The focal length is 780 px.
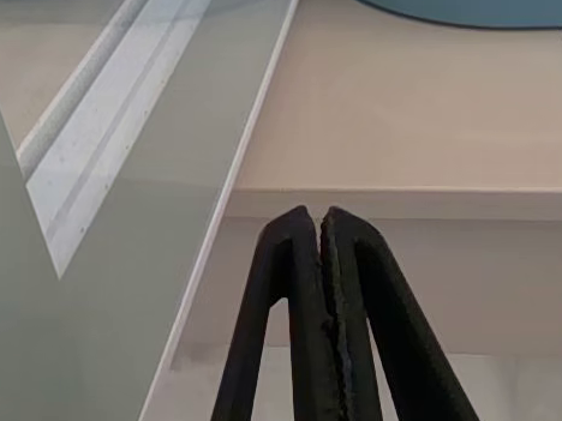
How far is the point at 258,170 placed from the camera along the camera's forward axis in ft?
0.996

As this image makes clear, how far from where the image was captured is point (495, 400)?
0.499m

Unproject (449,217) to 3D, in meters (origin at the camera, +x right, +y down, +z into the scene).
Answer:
(0.063, 0.003, 0.296)

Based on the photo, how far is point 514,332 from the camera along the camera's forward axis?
337 millimetres

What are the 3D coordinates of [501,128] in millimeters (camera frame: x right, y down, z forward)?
(87, -32, 315)

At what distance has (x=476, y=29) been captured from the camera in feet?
1.247

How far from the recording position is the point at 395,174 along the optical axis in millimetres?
298

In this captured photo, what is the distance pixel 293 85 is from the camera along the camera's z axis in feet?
1.156

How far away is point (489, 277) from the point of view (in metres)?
0.315

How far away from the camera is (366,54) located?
0.368 m

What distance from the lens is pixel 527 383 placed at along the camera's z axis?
513 mm
